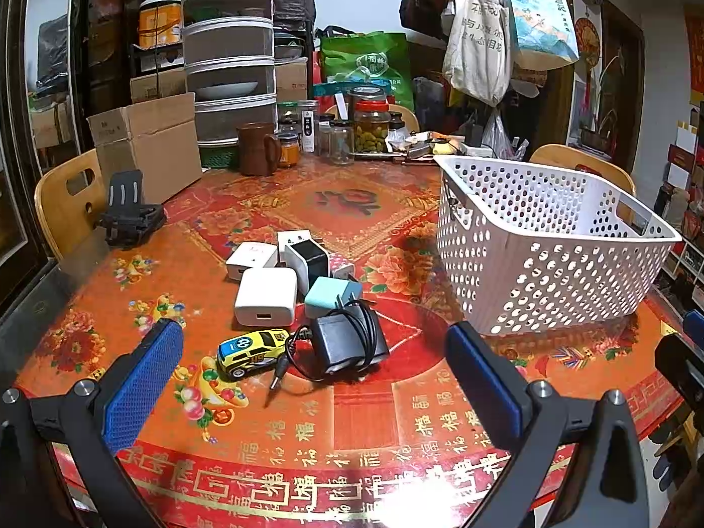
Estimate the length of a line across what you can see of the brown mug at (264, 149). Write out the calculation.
True size ≈ 9.8 cm
Edge pixels: (238, 150), (281, 149)
Apparent size = √((281 - 238)² + (150 - 149)²) = 43 px
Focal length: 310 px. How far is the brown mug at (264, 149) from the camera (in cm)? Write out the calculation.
Distance = focal length · true size / apparent size = 310 · 9.8 / 43 = 70.7 cm
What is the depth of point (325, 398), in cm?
21.3
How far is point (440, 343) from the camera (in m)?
0.255
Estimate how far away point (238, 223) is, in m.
0.474
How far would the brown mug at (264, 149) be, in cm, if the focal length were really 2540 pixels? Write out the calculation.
Distance = focal length · true size / apparent size = 2540 · 9.8 / 43 = 578.9 cm
